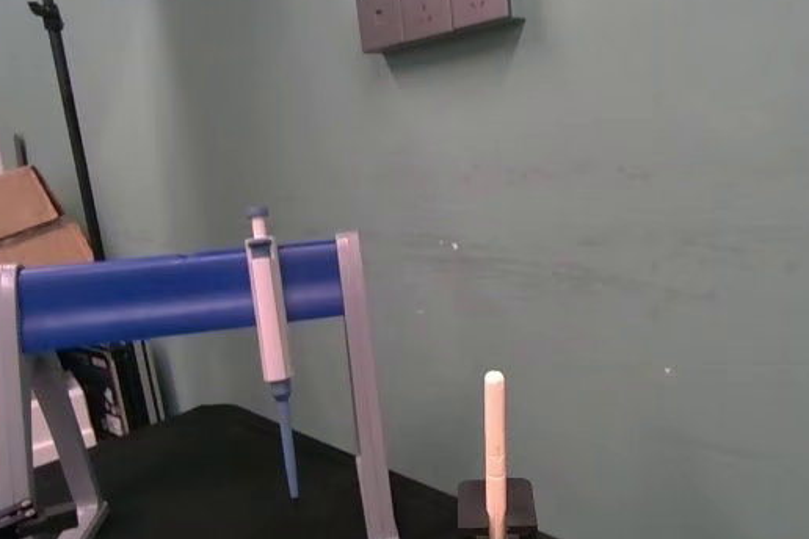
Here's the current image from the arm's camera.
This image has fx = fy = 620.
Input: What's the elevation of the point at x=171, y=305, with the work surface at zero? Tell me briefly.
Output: It's 231mm up.
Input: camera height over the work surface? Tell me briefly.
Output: The camera is at 353mm.
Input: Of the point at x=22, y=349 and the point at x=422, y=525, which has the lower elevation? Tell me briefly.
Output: The point at x=422, y=525 is lower.
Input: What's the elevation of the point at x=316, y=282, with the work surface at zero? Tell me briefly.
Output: Its height is 234mm.
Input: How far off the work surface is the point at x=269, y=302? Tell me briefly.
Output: It's 230mm up.
